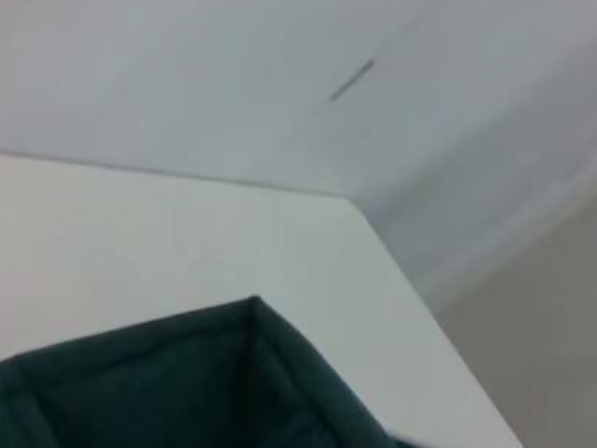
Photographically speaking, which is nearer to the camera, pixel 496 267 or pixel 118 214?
pixel 118 214

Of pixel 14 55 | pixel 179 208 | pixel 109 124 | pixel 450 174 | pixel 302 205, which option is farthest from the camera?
pixel 450 174

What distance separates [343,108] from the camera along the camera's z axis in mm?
708

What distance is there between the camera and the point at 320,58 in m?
0.616

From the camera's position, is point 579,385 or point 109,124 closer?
point 109,124

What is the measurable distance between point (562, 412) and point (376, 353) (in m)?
0.858

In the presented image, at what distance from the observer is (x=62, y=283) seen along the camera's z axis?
0.483 meters

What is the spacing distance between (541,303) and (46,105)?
1137 mm

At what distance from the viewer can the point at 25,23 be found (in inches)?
17.04

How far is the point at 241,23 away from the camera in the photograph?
0.529 meters

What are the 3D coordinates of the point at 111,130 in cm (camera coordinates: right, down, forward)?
(-11.3, -5.6, 55.7)

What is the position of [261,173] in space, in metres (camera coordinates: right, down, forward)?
(-0.030, -0.041, 0.739)

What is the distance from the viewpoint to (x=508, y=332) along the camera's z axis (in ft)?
4.961

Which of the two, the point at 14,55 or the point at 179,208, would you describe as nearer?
the point at 14,55

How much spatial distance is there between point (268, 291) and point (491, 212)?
0.645m

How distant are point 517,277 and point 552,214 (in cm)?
14.4

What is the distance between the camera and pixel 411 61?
0.698 m

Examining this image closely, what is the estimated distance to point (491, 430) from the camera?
0.811 meters

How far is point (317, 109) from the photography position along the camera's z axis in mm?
688

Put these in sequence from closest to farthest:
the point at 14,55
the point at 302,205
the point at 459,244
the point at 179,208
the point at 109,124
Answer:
the point at 14,55 < the point at 109,124 < the point at 179,208 < the point at 302,205 < the point at 459,244

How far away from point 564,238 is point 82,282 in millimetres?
1109

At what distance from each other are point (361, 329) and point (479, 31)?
0.247 m

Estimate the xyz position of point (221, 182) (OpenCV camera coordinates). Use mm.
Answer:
(-59, -32, 712)
